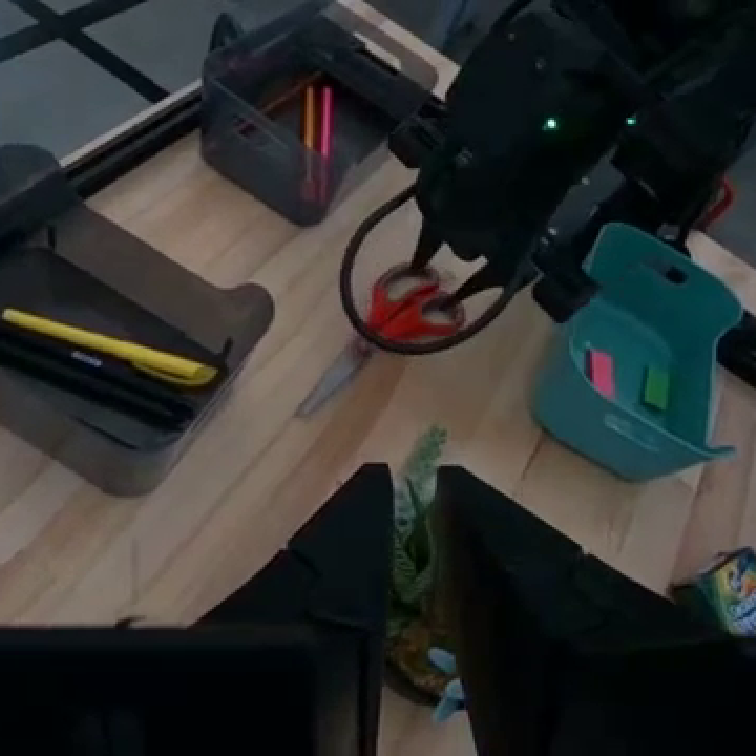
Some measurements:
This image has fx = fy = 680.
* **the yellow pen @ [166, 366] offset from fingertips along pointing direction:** 31.8 centimetres.
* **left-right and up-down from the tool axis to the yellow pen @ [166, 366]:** Left by 13.5 centimetres, down by 8.3 centimetres.
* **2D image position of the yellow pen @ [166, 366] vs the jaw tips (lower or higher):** Higher.
